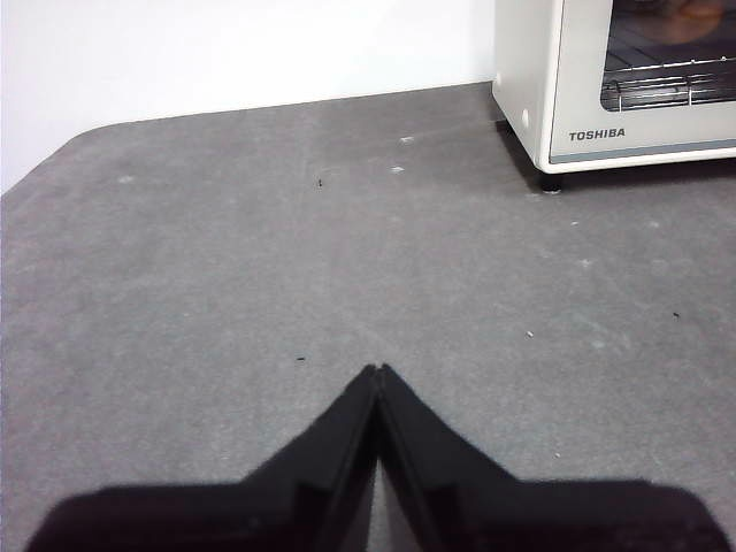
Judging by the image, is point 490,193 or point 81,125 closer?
point 490,193

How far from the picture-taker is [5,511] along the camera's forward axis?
0.801 feet

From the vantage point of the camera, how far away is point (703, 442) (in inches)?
9.24

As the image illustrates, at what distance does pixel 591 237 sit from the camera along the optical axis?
37.8 cm

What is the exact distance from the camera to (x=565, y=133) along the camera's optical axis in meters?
0.396

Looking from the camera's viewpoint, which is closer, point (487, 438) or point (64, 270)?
point (487, 438)

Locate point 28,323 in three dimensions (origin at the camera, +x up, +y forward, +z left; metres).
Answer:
(-0.033, 0.365, 0.242)

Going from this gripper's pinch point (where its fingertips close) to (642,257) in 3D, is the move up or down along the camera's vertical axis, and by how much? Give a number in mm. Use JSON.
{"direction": "up", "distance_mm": 43}

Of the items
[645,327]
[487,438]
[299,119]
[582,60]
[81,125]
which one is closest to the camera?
[487,438]

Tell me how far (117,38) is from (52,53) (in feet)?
0.292

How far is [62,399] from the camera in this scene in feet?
0.987

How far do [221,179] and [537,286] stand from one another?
1.141 ft

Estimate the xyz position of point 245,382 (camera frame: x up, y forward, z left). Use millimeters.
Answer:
(-60, 297, 74)

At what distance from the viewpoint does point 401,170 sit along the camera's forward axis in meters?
0.511

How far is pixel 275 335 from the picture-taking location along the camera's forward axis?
0.328 meters

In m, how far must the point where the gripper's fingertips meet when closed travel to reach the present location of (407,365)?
0.173

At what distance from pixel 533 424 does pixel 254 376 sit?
0.154 meters

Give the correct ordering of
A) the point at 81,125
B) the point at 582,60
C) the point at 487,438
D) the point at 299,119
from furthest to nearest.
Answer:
the point at 81,125
the point at 299,119
the point at 582,60
the point at 487,438

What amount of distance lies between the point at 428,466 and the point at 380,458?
38 mm

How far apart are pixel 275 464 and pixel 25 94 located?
2.667 feet

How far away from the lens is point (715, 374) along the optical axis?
265mm

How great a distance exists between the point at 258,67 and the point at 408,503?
2.351ft

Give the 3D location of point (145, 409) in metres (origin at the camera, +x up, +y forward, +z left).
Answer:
(-0.073, 0.288, 0.127)

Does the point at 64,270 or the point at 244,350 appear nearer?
the point at 244,350

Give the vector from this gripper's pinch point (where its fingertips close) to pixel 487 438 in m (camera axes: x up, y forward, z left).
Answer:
(-0.048, 0.126, -0.052)

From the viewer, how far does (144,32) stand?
0.671 m

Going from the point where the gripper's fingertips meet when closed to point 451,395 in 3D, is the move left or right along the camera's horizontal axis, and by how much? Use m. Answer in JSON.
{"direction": "right", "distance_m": 0.038}
